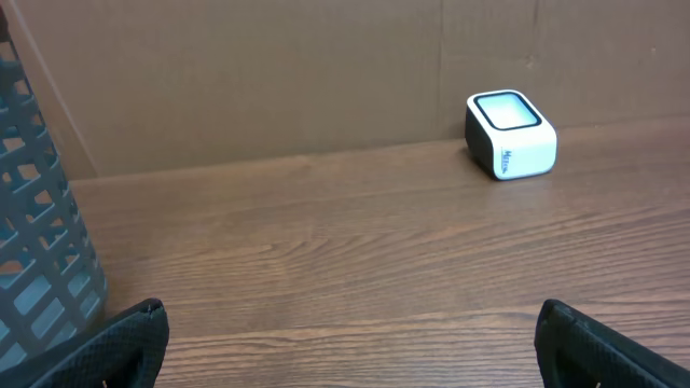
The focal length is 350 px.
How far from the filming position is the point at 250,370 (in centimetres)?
27.1

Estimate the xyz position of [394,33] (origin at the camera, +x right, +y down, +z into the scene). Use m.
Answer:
(0.073, -0.251, 0.542)

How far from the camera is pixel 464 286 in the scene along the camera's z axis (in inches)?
12.77

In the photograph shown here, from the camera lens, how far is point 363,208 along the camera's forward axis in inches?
17.91

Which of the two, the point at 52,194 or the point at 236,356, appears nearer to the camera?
the point at 52,194

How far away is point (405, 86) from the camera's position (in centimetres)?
58.2

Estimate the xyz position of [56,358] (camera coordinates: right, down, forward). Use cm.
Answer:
(-5.3, 3.0, 6.3)

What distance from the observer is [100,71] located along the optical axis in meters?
0.572

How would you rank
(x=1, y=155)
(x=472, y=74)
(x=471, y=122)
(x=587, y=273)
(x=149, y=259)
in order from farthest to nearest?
(x=472, y=74) → (x=471, y=122) → (x=149, y=259) → (x=587, y=273) → (x=1, y=155)

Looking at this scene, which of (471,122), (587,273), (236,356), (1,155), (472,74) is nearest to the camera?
(1,155)

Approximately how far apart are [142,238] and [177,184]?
147mm

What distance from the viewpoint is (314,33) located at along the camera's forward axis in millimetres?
542

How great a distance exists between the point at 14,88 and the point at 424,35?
19.55 inches

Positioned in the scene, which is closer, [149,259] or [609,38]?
[149,259]

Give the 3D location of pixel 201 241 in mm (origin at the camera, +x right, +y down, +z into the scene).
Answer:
(-178, 57, 426)

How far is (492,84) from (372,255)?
388 millimetres

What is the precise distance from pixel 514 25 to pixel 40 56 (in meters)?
0.758

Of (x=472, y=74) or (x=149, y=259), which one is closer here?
(x=149, y=259)

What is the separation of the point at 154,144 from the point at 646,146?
816 mm

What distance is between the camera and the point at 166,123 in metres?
0.615

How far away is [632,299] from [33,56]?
33.70 inches

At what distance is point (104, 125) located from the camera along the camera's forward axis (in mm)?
618

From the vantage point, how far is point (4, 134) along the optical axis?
0.210 meters
